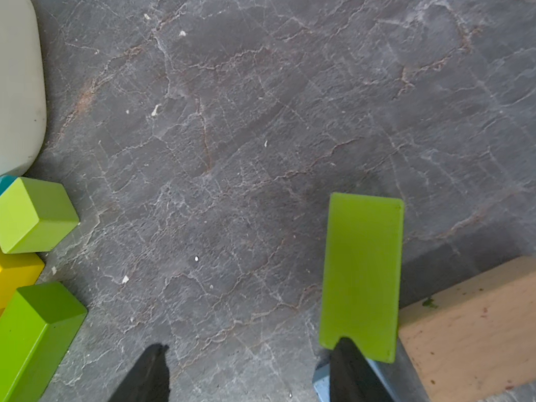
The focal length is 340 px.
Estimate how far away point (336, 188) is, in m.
0.172
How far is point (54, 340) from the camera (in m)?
0.189
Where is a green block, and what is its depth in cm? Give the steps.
Pixel: (363, 247)
Opposite edges: (323, 275), (399, 280)
Size in pixels = sqrt((399 - 323)^2 + (280 - 275)^2) = 76 px
Real size: about 2.9 cm
Distance = focal length * real size / size in pixels = 340 * 2.9 / 76 = 13.0 cm
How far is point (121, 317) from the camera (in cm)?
19.8
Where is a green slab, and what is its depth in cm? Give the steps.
Pixel: (34, 214)
Opposite edges: (14, 181), (48, 251)
Size in pixels = sqrt((48 - 14)^2 + (251 - 181)^2) = 78 px
Real size: about 4.4 cm
Distance = focal length * real size / size in pixels = 340 * 4.4 / 78 = 19.2 cm
